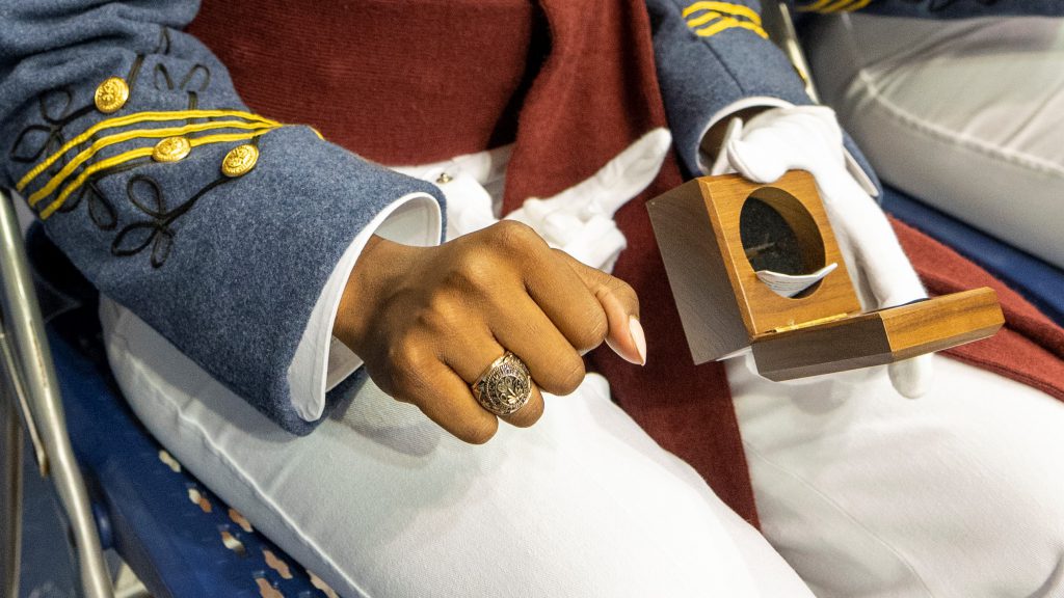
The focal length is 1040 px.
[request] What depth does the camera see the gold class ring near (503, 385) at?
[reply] Roughly 299 millimeters from the viewpoint.
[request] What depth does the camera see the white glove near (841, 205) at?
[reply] Roughly 422 millimeters from the viewpoint.
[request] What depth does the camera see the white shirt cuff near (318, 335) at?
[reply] Roughly 328 millimeters from the viewpoint.
